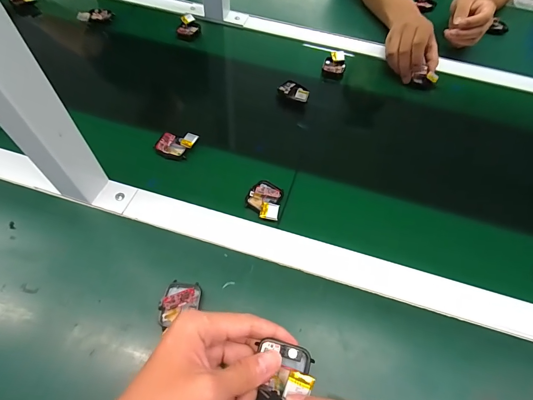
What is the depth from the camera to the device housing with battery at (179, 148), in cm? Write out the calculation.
Edges: (155, 144), (194, 145)
Real size parallel to the image plane ≈ 5.4 cm
Size in the image = √((194 - 155)² + (145 - 144)²) = 39 px
Focal length ≈ 310 px
Distance = focal length · real size / size in the image = 310 · 5.4 / 39 = 42.9 cm
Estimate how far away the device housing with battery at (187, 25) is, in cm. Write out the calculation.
Edges: (188, 13), (188, 41)
Real size parallel to the image plane ≈ 5.2 cm
Size in the image = 41 - 13 = 28 px
Distance = focal length · real size / size in the image = 310 · 5.2 / 28 = 57.6 cm
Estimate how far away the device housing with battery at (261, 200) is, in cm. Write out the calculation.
Edges: (267, 180), (259, 217)
Real size parallel to the image plane ≈ 4.7 cm
Size in the image = √((267 - 259)² + (217 - 180)²) = 38 px
Distance = focal length · real size / size in the image = 310 · 4.7 / 38 = 38.3 cm
